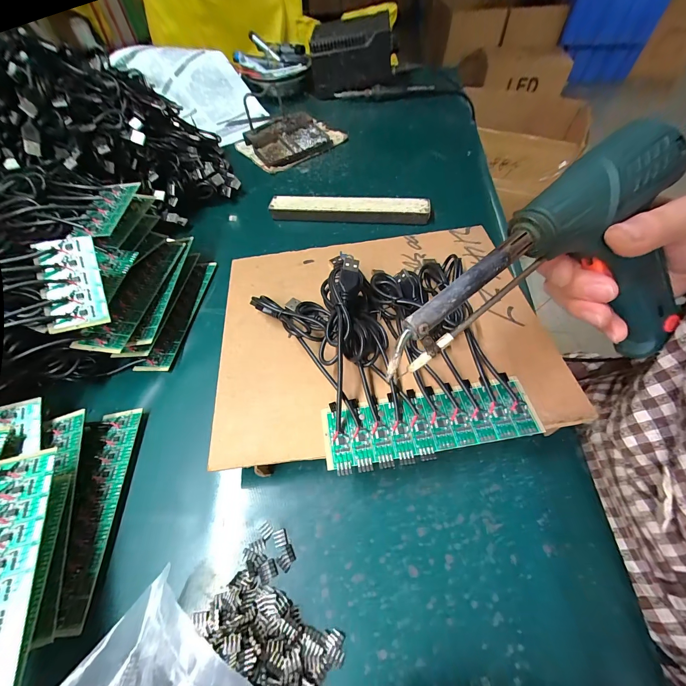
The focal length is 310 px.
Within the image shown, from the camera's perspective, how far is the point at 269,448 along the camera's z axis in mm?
209

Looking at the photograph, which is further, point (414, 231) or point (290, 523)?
point (414, 231)

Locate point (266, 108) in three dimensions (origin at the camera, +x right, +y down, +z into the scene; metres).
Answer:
(-0.142, -0.436, 0.578)

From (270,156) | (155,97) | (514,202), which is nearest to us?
(155,97)

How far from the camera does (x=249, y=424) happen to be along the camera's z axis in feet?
0.72

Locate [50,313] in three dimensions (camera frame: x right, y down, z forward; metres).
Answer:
(-0.223, -0.022, 0.237)

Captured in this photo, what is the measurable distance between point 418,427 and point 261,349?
0.14 meters

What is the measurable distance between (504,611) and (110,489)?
0.27m

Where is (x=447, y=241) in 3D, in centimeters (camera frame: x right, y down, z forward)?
(10.6, -10.2, 31.5)

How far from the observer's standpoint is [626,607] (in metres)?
0.18

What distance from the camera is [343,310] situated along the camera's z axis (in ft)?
0.73

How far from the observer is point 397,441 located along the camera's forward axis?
8.04 inches

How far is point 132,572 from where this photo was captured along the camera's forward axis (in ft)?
0.66

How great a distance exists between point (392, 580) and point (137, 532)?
0.18 metres

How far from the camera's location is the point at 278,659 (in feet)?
0.56

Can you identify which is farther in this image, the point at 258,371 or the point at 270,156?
the point at 270,156

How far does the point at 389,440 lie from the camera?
0.20 metres

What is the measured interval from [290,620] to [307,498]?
65mm

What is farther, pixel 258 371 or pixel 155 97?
pixel 155 97

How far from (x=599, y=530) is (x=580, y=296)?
0.491 ft

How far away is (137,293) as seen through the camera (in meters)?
0.29

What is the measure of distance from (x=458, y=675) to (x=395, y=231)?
390mm

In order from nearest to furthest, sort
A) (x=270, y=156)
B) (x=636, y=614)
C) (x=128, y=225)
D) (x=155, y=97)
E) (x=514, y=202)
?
(x=636, y=614)
(x=128, y=225)
(x=155, y=97)
(x=270, y=156)
(x=514, y=202)
